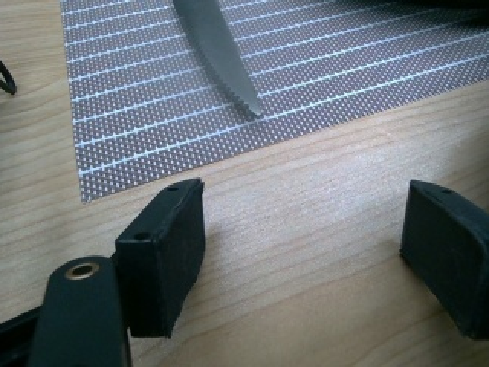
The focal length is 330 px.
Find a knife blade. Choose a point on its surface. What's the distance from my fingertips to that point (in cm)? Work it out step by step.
Where the fingertips would meet: pixel (303, 203), depth ≈ 11.2 cm
Knife blade: pixel (205, 26), depth ≈ 15.0 cm
Forward = object depth − fingertip depth = 15.0 − 11.2 = 3.8 cm
Right of the fingertips ≈ -4.1 cm
Down from the fingertips ≈ -7.8 cm
Total distance = √(forward² + right² + down²) = √(3.8² + (-4.1)² + (-7.8)²) = 9.6 cm
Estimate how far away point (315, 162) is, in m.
0.121
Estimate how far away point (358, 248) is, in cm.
10.4
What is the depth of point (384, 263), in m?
0.102
